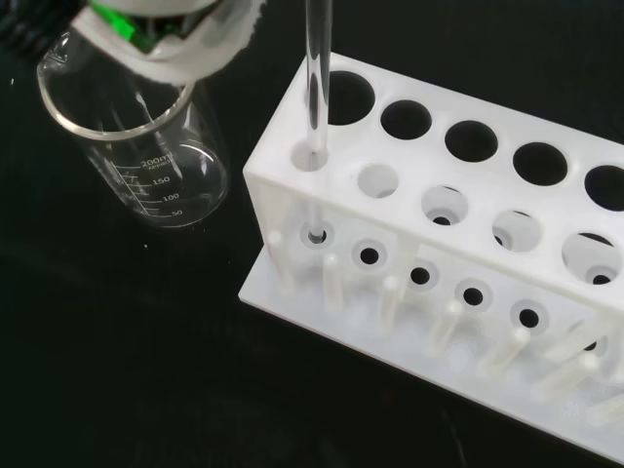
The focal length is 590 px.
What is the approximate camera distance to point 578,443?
0.900ft

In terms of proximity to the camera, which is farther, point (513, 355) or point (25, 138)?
point (25, 138)

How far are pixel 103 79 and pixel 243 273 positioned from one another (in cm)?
11.9

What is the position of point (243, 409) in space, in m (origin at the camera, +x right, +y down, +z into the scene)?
(-0.035, 0.085, 0.291)

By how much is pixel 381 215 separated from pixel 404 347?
0.295ft

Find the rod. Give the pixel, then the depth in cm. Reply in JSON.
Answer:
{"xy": [317, 117], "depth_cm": 22.3}

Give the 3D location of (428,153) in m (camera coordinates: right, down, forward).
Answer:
(0.047, -0.033, 0.243)

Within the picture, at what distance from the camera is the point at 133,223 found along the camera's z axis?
335 millimetres

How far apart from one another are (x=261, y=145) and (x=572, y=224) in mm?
127

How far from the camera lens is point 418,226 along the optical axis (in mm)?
230

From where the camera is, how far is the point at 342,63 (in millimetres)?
265

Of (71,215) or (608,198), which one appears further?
(71,215)

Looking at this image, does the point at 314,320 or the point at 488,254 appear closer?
the point at 488,254

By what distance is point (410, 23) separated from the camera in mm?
385

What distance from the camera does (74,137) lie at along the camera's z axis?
0.253 meters

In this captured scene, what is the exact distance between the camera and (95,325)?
0.312m

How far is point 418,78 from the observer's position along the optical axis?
36.7 centimetres

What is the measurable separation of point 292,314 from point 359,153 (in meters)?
0.100
